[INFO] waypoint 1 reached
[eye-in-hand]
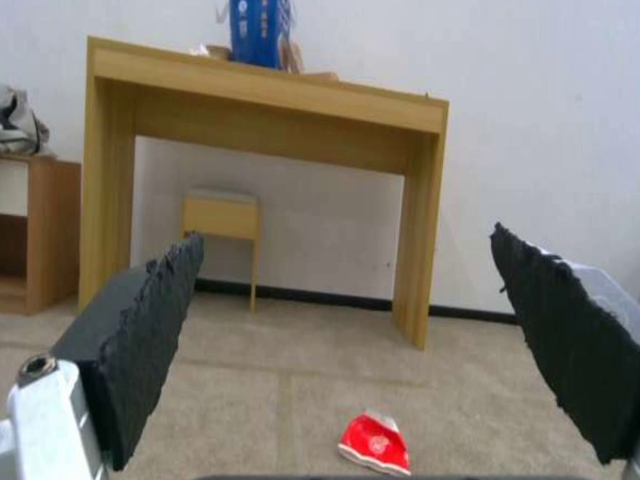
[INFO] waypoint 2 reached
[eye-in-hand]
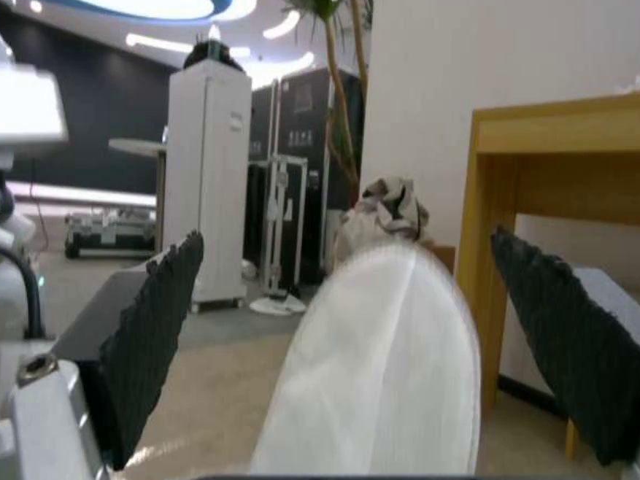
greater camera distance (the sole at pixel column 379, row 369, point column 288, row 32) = point column 288, row 32
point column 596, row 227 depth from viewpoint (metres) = 1.25
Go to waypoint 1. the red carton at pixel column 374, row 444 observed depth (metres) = 0.81
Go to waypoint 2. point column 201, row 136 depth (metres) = 1.86
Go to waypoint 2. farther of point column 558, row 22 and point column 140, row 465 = point column 558, row 22
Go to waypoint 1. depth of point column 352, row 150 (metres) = 1.75
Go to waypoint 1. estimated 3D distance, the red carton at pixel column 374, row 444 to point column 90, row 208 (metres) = 1.21
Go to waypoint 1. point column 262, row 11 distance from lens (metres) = 1.39
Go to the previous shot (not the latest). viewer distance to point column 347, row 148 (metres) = 1.75
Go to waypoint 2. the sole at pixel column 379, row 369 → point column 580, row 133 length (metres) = 1.05
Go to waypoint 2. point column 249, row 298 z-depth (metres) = 2.28
